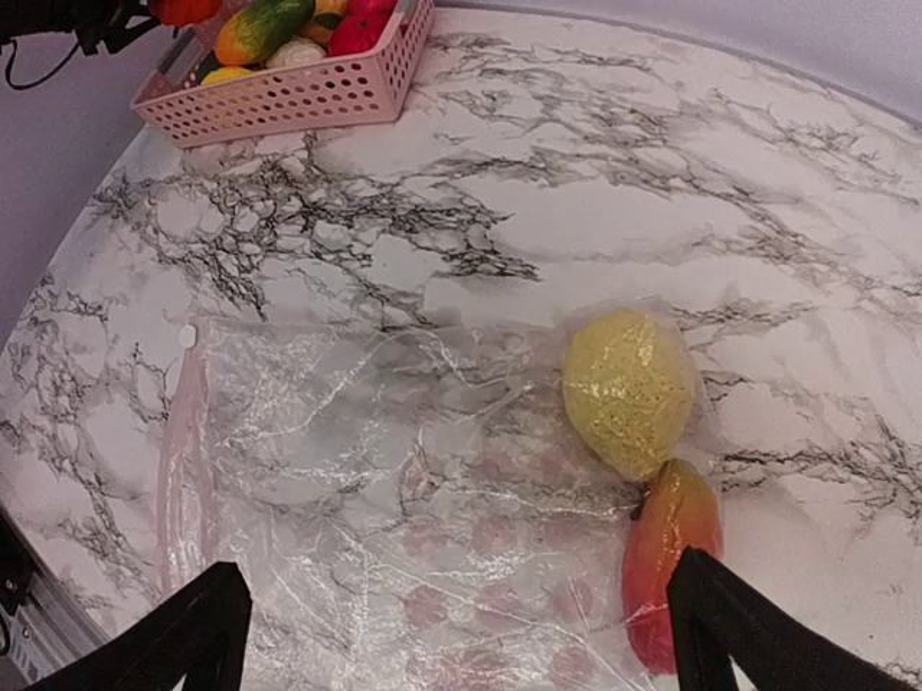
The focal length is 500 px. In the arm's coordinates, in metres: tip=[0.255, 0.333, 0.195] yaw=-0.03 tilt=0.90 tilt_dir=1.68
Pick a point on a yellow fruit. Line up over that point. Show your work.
Yellow fruit: at (628, 373)
Where the gripper would land: (514, 565)
Gap right in the image ≈ 0.062 m
Gap up in the image ≈ 0.085 m
Image right, in the arm's axes = (cos(yaw), sin(yaw)) = (cos(-0.03), sin(-0.03)) = (1.000, -0.030)
Image up, in the arm's axes = (-sin(yaw), cos(yaw)) = (0.030, 1.000)
Move = gap right × image right + gap up × image up = 0.062 × (1.000, -0.030) + 0.085 × (0.030, 1.000) = (0.065, 0.083) m
New position = tip + move = (0.255, 0.333) + (0.065, 0.083) = (0.320, 0.416) m
Length of the move = √(0.065² + 0.083²) = 0.105 m
Lined up already (within 0.02 m)? 0.105 ≥ 0.02, so no
